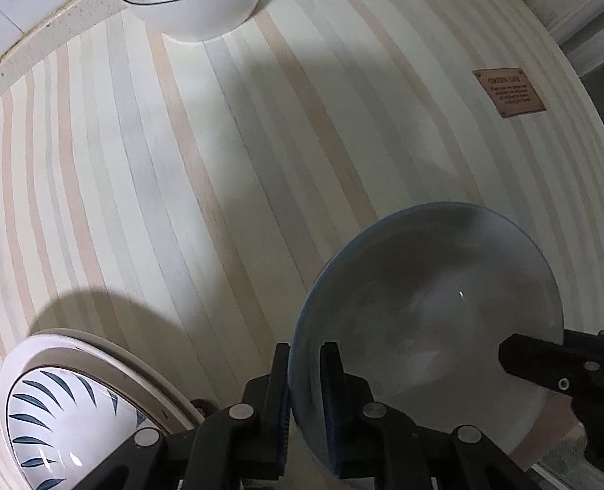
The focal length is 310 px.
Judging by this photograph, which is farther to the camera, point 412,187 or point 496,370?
point 412,187

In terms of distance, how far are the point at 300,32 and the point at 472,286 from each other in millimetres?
210

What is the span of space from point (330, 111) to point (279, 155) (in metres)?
0.046

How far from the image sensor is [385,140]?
0.189 m

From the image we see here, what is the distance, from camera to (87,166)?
7.03 inches

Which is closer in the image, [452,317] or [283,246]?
[452,317]

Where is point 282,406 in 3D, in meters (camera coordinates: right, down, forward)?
(-0.006, 0.046, 0.079)

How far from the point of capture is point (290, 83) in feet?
0.622

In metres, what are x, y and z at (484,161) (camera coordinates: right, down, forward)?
(0.133, -0.064, 0.192)

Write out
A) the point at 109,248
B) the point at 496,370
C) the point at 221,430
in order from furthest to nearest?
1. the point at 109,248
2. the point at 496,370
3. the point at 221,430

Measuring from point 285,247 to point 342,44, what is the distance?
0.159 meters

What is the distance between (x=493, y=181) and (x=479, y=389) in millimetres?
147

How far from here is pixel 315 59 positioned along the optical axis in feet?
0.631

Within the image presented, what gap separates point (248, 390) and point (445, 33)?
296 mm

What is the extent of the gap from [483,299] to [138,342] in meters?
0.201

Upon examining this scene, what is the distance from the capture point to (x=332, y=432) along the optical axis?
0.225ft

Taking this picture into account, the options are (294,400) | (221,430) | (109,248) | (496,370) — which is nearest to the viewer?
(221,430)

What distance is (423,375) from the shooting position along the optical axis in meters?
0.145

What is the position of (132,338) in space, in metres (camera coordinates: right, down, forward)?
(-0.110, 0.058, 0.171)

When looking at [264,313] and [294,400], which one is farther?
[264,313]

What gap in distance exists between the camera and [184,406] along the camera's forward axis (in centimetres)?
13.6

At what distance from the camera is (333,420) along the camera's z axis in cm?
7.1

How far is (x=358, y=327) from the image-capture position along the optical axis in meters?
0.148
